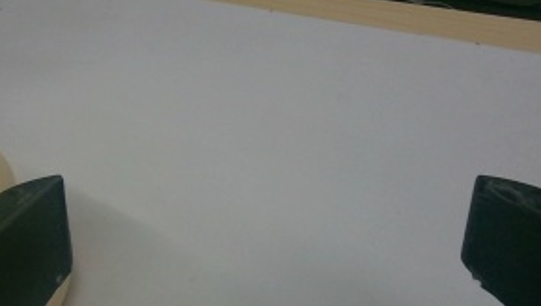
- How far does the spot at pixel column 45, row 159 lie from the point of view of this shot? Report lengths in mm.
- 304 millimetres
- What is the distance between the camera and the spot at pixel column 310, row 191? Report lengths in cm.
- 27.2 centimetres
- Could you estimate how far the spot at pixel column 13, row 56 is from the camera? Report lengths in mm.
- 413 millimetres
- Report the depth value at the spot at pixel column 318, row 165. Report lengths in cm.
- 28.7 centimetres
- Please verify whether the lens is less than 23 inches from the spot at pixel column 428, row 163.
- yes
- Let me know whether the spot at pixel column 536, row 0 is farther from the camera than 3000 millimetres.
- no
